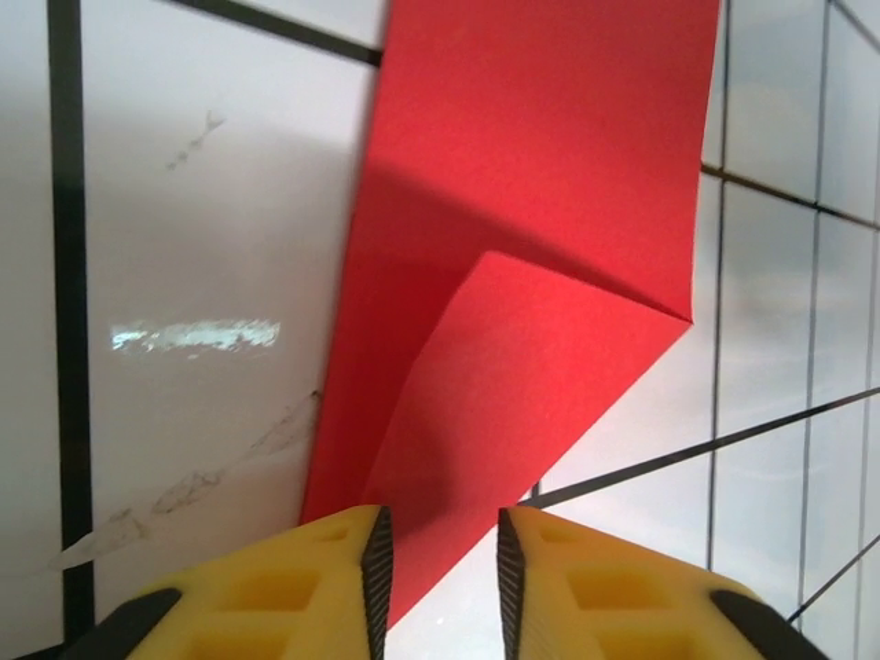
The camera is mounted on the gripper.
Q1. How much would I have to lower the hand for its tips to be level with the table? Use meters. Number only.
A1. 0.022

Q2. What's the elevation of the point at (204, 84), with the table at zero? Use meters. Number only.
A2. 0.000

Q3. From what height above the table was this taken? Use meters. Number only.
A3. 0.094

